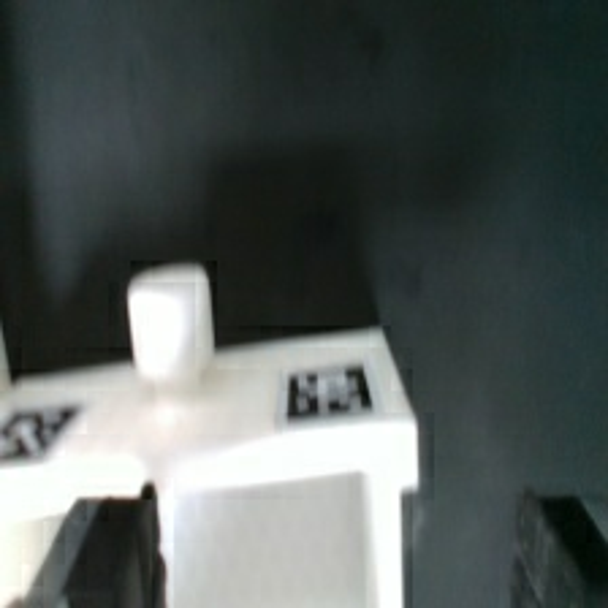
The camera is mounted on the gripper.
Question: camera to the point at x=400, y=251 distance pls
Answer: 12.8 cm from the camera.

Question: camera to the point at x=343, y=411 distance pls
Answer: 9.9 cm from the camera.

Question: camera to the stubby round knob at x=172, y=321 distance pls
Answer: 10.0 cm from the camera.

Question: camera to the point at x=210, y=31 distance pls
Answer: 11.9 cm from the camera.

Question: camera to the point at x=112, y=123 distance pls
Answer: 12.3 cm from the camera.

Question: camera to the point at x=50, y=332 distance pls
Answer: 13.2 cm from the camera.

